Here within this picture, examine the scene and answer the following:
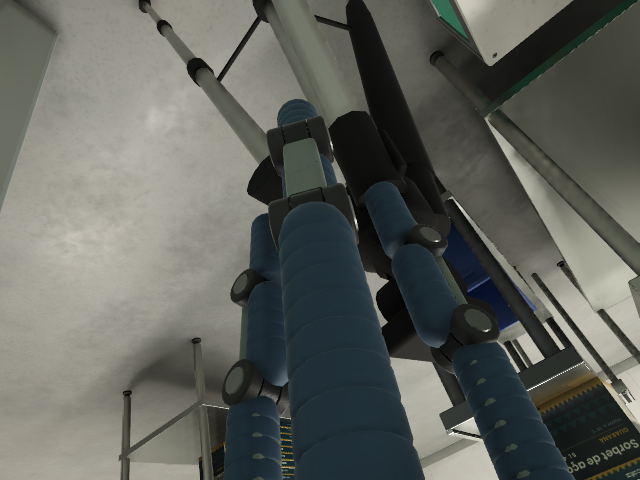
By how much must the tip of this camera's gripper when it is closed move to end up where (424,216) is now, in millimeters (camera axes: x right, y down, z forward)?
(55, 4, 49)

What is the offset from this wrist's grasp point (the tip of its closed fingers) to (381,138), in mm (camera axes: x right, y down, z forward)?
(34, -38, 56)

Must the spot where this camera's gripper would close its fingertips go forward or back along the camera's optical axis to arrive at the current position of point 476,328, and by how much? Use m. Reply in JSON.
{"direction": "back", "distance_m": 0.051}

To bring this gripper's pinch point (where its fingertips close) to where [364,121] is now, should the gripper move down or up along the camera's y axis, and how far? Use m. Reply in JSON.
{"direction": "up", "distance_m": 0.047}

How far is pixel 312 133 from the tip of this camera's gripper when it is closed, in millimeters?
53

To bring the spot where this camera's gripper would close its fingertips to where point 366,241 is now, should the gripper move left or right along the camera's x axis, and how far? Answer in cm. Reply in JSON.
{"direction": "right", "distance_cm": 2.1}

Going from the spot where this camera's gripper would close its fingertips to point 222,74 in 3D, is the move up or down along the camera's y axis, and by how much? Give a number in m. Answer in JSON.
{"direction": "up", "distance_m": 0.175}

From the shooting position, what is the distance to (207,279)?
1714 millimetres

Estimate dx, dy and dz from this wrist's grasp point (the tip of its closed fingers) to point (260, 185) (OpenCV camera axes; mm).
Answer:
(-23, -4, -13)

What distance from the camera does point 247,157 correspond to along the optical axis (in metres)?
1.341

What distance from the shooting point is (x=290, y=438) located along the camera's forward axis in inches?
83.47

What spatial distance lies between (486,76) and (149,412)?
236.7 centimetres

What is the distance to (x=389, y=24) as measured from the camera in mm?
1153

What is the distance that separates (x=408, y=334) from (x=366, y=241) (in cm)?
4.4

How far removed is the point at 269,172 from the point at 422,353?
0.109 metres

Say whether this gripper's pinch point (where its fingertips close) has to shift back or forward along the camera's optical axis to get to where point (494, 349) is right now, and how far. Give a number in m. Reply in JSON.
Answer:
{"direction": "back", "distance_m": 0.055}

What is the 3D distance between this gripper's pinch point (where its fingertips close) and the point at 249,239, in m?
1.461

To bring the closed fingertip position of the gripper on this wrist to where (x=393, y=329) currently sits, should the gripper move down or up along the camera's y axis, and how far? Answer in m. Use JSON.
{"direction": "down", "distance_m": 0.056}

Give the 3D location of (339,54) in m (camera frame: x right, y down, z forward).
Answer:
(0.054, -0.513, 1.177)

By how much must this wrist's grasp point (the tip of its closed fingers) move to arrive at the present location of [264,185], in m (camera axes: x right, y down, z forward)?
(-0.021, -0.004, -0.015)
